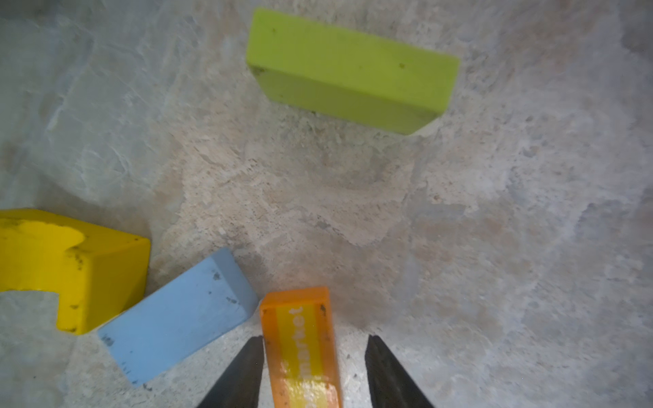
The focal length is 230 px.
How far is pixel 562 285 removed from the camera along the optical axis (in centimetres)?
10.0

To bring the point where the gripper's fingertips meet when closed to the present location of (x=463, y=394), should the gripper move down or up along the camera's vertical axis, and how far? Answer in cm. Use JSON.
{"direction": "down", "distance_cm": 2.7}

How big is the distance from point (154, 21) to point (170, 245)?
0.089m

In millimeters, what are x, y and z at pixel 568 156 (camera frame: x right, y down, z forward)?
(104, -23, 94)

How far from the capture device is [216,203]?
102 millimetres

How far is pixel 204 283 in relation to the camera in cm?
9.1

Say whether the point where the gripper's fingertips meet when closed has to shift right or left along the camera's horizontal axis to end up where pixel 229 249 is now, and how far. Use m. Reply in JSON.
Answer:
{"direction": "left", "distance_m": 0.038}

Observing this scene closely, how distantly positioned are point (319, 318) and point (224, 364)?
58 mm

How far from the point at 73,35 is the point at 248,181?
93 millimetres

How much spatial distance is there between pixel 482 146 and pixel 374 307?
0.259 feet

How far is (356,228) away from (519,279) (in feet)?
0.246

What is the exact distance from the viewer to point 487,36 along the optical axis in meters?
0.090

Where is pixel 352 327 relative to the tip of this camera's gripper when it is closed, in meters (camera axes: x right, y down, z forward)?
(0.018, -0.003, 0.012)

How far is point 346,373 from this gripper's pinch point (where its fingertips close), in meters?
0.028

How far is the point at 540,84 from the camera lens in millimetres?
91

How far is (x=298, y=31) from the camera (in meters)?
0.065

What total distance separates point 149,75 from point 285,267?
9.7cm

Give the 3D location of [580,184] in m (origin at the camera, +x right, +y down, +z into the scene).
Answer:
(0.110, -0.013, 0.095)

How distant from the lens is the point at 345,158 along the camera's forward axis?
9.8cm

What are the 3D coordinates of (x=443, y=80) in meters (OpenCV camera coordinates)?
(0.036, -0.037, 0.065)

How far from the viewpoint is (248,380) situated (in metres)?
0.072

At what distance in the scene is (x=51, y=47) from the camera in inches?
3.84

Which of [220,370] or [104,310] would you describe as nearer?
[104,310]
